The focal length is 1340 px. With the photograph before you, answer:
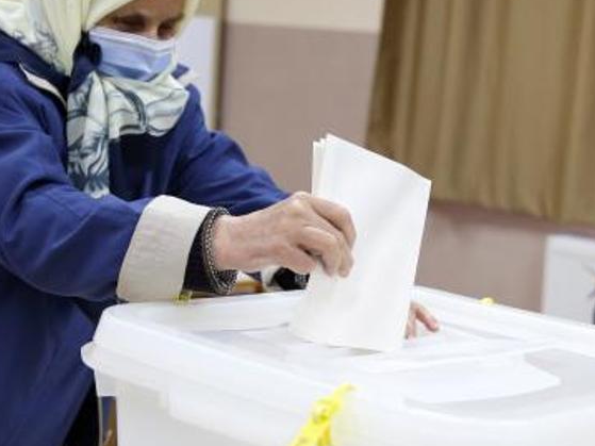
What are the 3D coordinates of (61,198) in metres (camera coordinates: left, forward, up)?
(0.22, 1.27, 0.02)

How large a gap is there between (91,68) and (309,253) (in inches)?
18.1

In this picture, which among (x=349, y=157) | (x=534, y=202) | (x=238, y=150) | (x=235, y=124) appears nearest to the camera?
(x=349, y=157)

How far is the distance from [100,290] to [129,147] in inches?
11.8

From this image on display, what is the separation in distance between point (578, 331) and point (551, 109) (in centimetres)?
346

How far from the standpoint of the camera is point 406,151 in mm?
5205

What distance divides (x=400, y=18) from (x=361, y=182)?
408 centimetres

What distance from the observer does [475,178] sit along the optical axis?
16.3ft

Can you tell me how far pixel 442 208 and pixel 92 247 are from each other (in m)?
4.02

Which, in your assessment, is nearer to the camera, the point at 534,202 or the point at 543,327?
the point at 543,327

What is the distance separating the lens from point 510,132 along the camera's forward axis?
15.8ft

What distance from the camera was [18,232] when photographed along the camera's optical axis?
1.27m

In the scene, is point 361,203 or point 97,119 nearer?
point 361,203

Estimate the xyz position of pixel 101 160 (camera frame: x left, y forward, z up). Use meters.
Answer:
(0.21, 1.47, 0.07)

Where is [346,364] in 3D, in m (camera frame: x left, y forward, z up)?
(-0.04, 1.15, -0.12)

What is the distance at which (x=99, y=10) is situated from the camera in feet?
4.97

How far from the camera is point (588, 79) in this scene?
456 cm

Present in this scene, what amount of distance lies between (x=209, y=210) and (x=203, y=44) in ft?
15.4

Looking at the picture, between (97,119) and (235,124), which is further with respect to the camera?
(235,124)

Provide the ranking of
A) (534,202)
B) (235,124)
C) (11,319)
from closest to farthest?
(11,319) < (534,202) < (235,124)

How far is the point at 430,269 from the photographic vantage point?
527 centimetres

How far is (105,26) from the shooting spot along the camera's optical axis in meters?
1.55

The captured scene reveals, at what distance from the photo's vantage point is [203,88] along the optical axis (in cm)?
599
